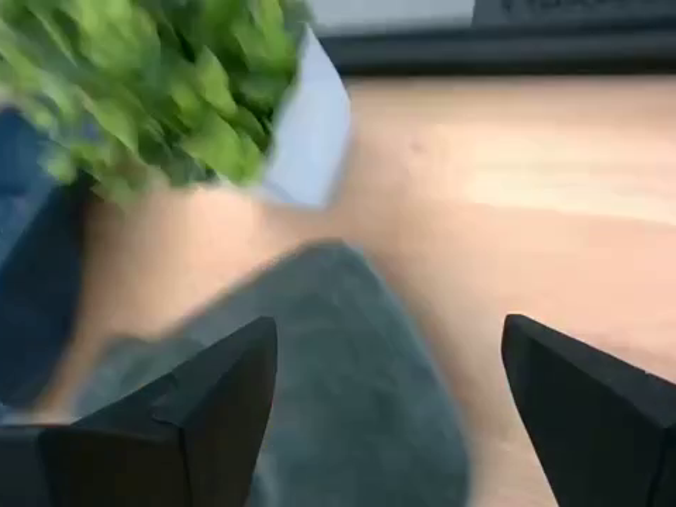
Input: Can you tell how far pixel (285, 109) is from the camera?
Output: I'd estimate 6.3 inches.
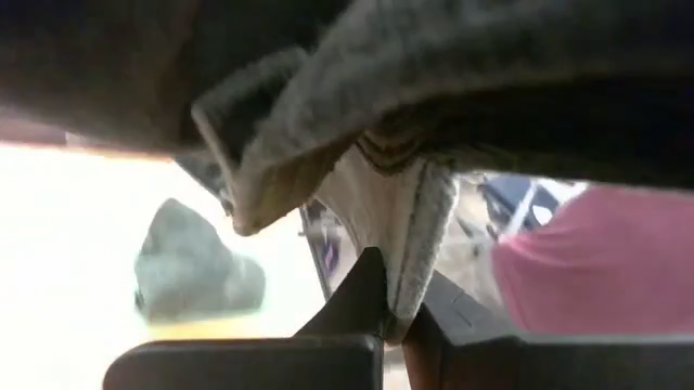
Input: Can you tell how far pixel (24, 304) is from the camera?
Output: I'd estimate 18.2 inches.
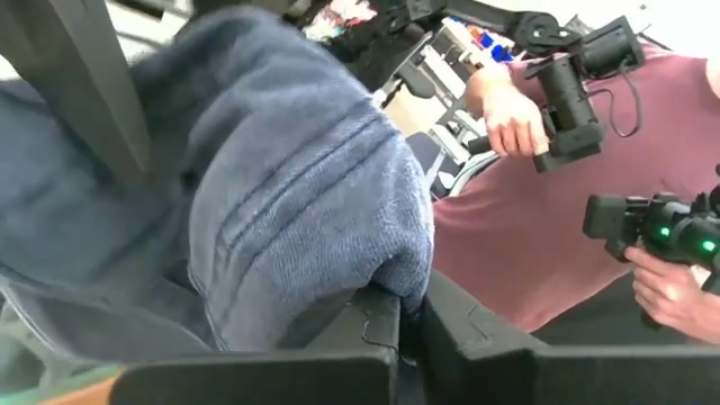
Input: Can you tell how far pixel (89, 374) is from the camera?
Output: I'd estimate 13.6 inches.
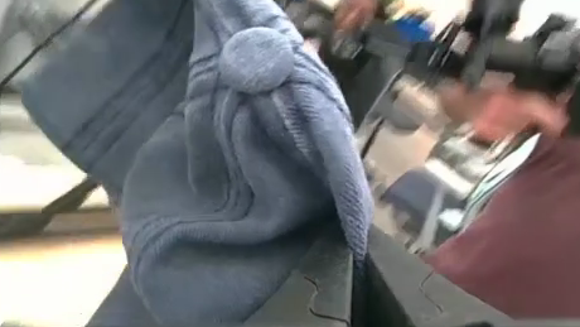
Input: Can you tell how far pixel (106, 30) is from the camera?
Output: I'd estimate 6.1 inches.
